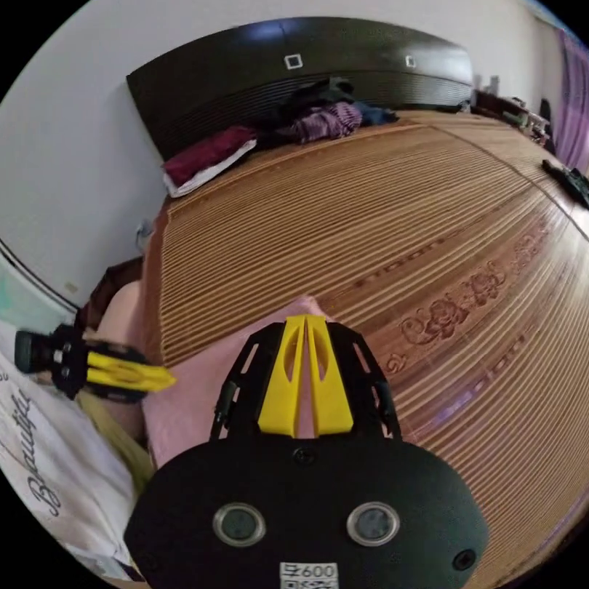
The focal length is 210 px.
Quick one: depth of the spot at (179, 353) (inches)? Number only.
13.5
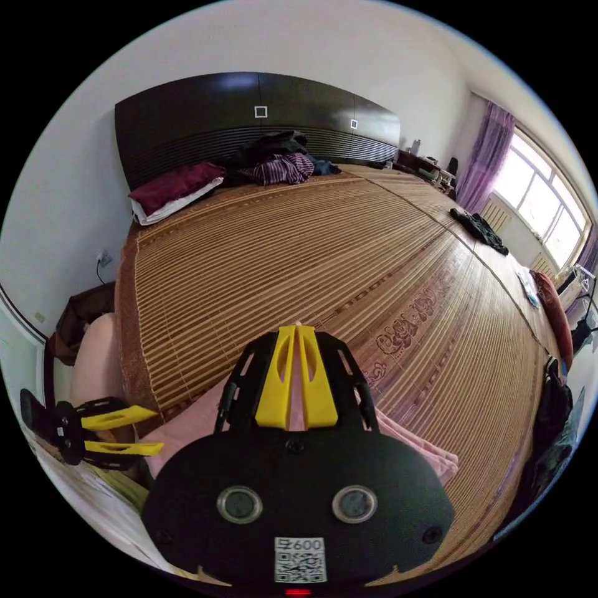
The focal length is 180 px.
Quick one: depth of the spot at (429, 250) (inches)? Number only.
20.6
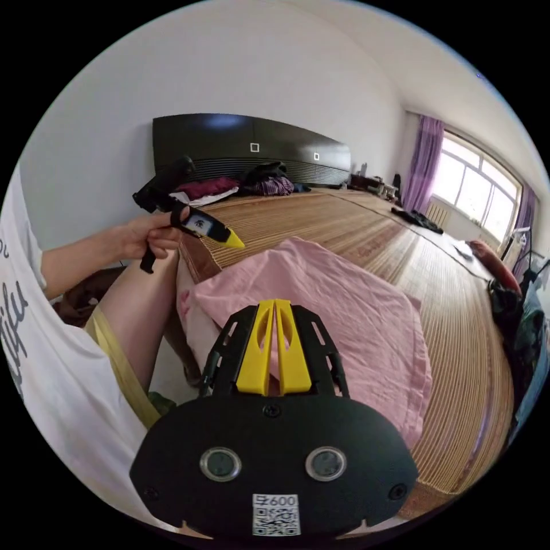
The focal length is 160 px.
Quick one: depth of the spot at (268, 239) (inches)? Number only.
22.9
